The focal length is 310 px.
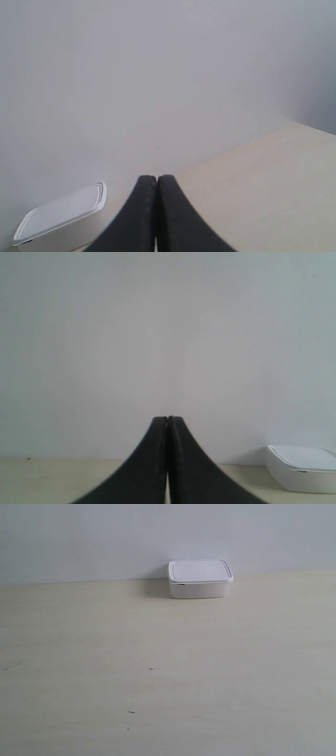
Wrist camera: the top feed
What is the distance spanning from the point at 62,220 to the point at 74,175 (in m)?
0.10

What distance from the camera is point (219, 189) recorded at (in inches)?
24.30

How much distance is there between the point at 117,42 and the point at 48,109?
0.587 ft

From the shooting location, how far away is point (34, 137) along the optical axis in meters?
0.59

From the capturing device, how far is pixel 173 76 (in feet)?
2.07

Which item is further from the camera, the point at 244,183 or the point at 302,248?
the point at 244,183

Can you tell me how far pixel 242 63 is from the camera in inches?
26.45

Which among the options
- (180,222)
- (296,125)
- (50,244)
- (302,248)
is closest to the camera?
(180,222)

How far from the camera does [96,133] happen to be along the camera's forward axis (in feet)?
2.05

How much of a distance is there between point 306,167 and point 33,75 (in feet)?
1.70

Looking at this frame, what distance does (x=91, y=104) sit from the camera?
598 mm

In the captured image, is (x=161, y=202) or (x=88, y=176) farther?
(x=88, y=176)

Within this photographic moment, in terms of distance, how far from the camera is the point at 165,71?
2.041 feet

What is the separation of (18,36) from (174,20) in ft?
0.91

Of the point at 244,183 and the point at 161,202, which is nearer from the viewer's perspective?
the point at 161,202

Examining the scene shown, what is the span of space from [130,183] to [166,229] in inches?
24.93

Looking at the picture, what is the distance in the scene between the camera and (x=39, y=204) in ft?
2.14

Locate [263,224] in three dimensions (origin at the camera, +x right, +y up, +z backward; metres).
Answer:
(0.142, -0.147, -0.482)

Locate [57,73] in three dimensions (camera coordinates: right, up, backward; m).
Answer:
(-0.199, 0.094, -0.555)

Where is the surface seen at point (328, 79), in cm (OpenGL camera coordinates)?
(37.6, 11.0, -75.5)

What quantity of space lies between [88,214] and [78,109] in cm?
19.7

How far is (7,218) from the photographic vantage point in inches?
25.34

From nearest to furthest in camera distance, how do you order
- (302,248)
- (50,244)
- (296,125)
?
(302,248) → (50,244) → (296,125)
